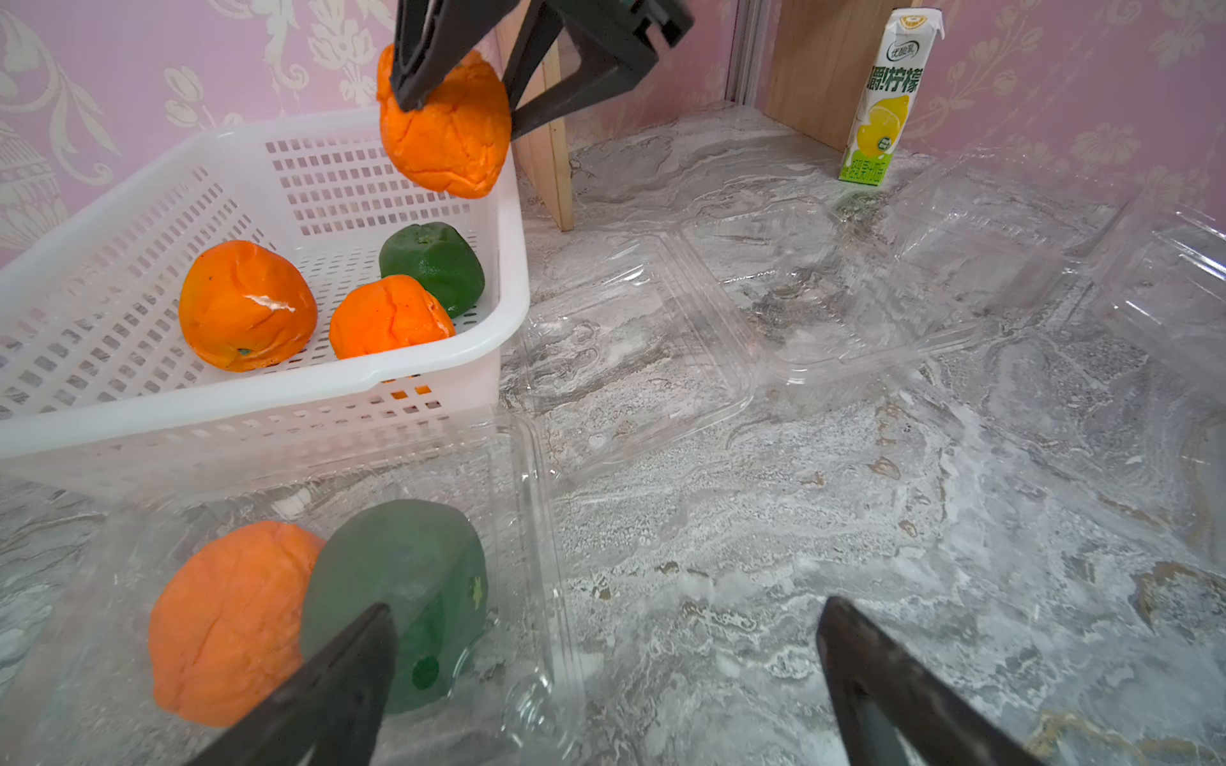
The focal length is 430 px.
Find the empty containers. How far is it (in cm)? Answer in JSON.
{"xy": [742, 392], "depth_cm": 28.9}
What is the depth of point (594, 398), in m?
0.291
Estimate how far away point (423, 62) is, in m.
0.160
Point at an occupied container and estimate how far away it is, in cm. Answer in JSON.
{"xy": [541, 563], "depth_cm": 21.8}
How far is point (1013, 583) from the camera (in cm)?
20.2
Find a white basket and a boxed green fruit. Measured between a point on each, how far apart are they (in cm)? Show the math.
White basket: pixel (198, 405), depth: about 15.4 cm
Boxed green fruit: pixel (405, 570), depth: about 15.6 cm
Gap across the image: about 9.3 cm
Depth gap = 15.6 - 15.4 = 0.2 cm
Total distance = sqrt(gap across the image^2 + depth gap^2) = sqrt(9.3^2 + 0.2^2) = 9.3 cm
